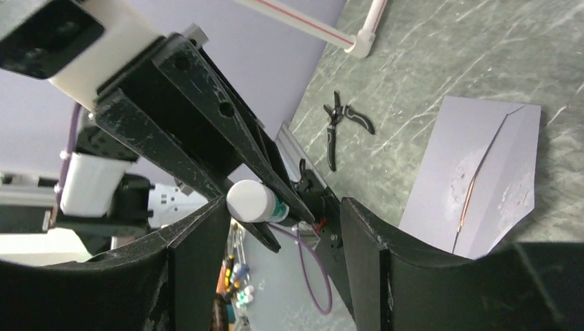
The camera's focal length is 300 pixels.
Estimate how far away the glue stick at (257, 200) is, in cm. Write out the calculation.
Real size ≈ 1.8 cm
Edges: (257, 182), (257, 221)
Apparent size = 221 - 182 = 39 px
Depth = focal length · real size / apparent size = 300 · 1.8 / 39 = 13.8 cm
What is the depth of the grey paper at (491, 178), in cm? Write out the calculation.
Real size ≈ 15.2 cm
Edges: (424, 155), (532, 192)
Apparent size = √((532 - 424)² + (192 - 155)²) = 114 px
Depth = focal length · real size / apparent size = 300 · 15.2 / 114 = 40.0 cm
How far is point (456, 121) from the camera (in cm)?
41.9
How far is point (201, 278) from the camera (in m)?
0.104
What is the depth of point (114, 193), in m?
0.467
